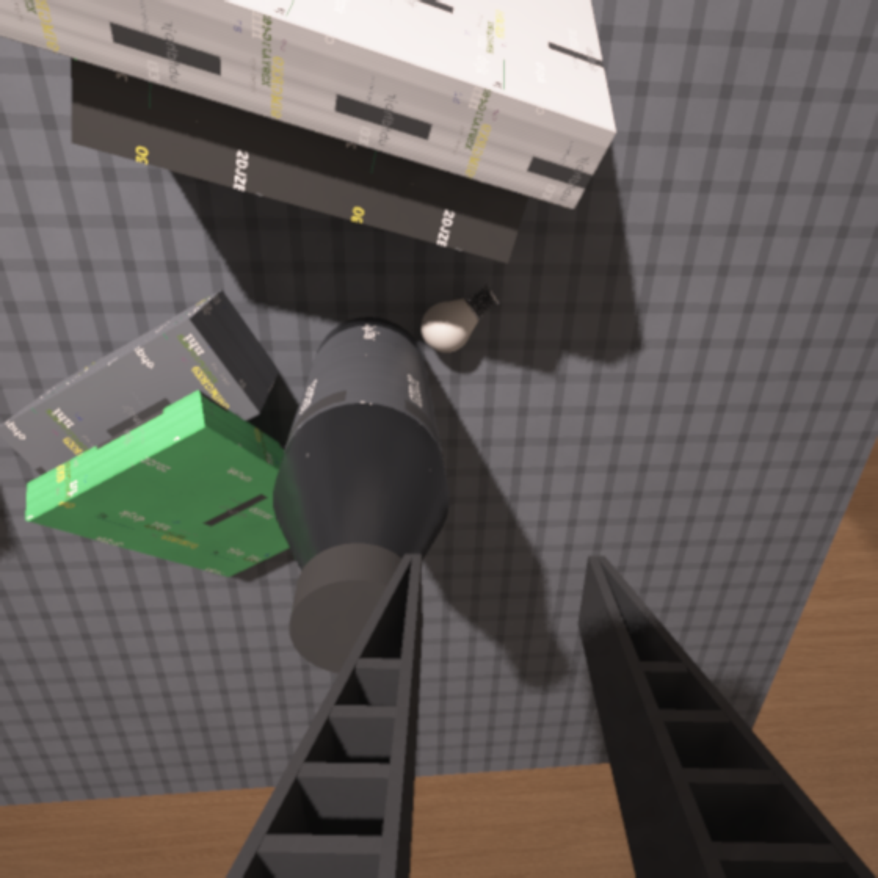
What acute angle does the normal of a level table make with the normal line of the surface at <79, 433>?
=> 0°
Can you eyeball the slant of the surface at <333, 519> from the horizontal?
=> 67°
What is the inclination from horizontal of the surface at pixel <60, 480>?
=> 57°
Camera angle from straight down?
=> 28°
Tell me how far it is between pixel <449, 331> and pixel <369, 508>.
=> 13 centimetres
